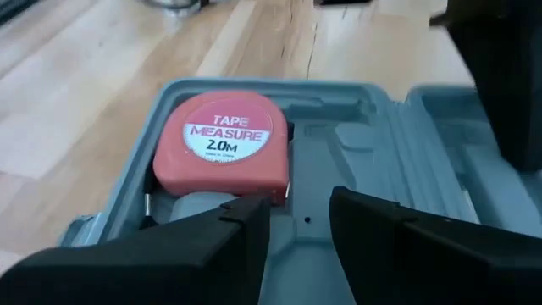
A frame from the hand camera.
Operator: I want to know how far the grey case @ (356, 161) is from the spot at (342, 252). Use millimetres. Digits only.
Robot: 48
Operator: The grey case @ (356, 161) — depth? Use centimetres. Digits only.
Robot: 12.8
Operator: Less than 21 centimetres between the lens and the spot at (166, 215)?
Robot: Yep
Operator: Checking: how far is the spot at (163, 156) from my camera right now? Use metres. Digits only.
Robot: 0.114
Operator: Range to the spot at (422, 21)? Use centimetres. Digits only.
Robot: 24.5
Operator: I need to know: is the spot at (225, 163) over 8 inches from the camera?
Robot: Nope
